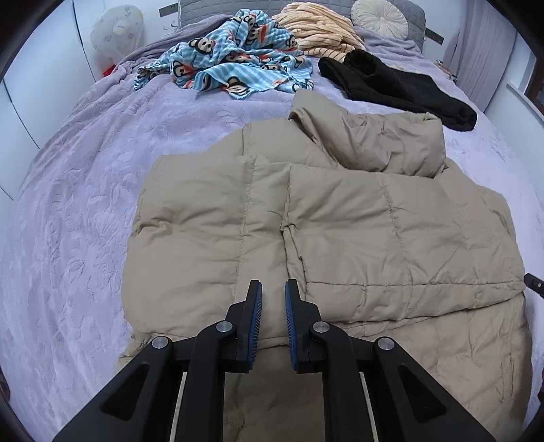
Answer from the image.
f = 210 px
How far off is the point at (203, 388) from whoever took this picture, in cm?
About 4.7 cm.
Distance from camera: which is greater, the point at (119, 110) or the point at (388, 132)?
The point at (119, 110).
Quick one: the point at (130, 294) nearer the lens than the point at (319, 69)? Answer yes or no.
Yes.
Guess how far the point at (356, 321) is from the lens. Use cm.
About 13.4 cm.
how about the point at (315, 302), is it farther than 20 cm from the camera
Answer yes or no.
No.
